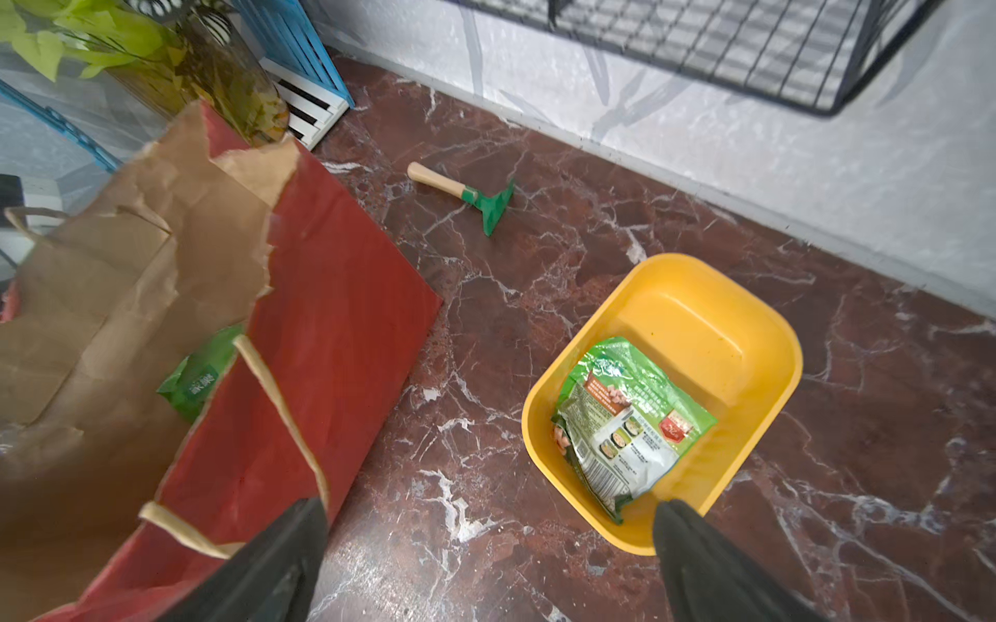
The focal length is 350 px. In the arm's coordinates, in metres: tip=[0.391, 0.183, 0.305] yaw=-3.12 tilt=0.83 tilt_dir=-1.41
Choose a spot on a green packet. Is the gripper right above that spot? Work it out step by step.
Green packet: pixel (631, 422)
Spot straight below the gripper: (529, 467)
Offset right in the picture ≈ 0.104 m
Offset up in the picture ≈ 0.042 m
Picture right, in the arm's axes = (cos(yaw), sin(yaw)) = (cos(-3.12), sin(-3.12)) = (-1.000, -0.022)
Picture up, in the arm's axes = (-sin(yaw), cos(yaw)) = (0.022, -1.000)
Move = offset right · picture right + offset up · picture up = 0.104 · (-1.000, -0.022) + 0.042 · (0.022, -1.000) = (-0.103, -0.044) m
New position = tip + move = (0.391, 0.183) + (-0.103, -0.044) = (0.288, 0.139) m
Length of the move = √((-0.103)² + (-0.044)²) = 0.112 m
Lined up (within 0.02 m)? 0.112 ≥ 0.02, so no
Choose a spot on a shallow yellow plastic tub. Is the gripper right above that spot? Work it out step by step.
Shallow yellow plastic tub: pixel (721, 342)
Spot straight below the gripper: (529, 467)
Offset right in the picture ≈ 0.209 m
Offset up in the picture ≈ 0.119 m
Picture right, in the arm's axes = (cos(yaw), sin(yaw)) = (cos(-3.12), sin(-3.12)) = (-1.000, -0.022)
Picture up, in the arm's axes = (-sin(yaw), cos(yaw)) = (0.022, -1.000)
Move = offset right · picture right + offset up · picture up = 0.209 · (-1.000, -0.022) + 0.119 · (0.022, -1.000) = (-0.206, -0.124) m
New position = tip + move = (0.391, 0.183) + (-0.206, -0.124) = (0.185, 0.059) m
Length of the move = √((-0.206)² + (-0.124)²) = 0.240 m
Lined up (within 0.02 m)? 0.240 ≥ 0.02, so no
